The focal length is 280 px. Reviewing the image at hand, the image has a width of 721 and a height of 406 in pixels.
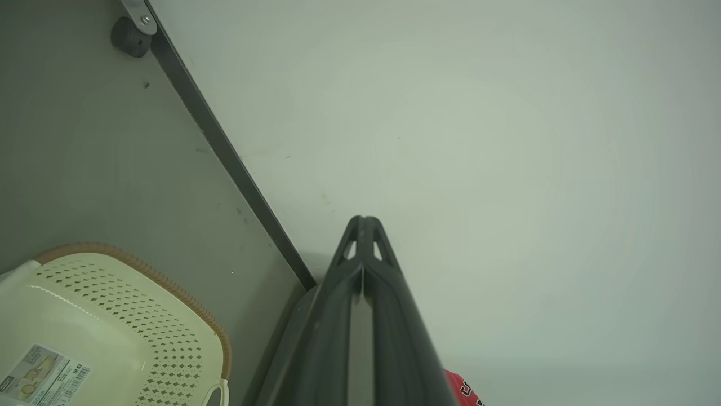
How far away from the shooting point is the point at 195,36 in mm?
493

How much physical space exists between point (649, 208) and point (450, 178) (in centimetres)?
43.3

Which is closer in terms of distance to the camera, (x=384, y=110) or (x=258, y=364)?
(x=384, y=110)

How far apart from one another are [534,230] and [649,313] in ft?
1.585

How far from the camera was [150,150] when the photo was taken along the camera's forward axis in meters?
0.485

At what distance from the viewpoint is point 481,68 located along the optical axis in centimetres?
46.6

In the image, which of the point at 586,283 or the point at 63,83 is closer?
the point at 63,83

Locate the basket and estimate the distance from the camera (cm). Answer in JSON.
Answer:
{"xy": [186, 301], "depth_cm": 36.7}

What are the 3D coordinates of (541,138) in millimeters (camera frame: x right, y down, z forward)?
(346, -147, 517)

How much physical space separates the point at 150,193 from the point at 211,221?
13.8 cm

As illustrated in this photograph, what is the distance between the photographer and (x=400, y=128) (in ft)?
1.788

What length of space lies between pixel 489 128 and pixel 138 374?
71.3 centimetres

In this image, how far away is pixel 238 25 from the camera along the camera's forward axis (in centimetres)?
47.4

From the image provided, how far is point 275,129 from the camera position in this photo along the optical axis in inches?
22.91

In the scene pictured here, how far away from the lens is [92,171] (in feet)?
1.293

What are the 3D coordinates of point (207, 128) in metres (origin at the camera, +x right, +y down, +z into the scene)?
(-0.339, -0.192, 0.595)

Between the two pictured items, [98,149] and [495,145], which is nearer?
[98,149]

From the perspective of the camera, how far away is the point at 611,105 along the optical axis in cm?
46.3
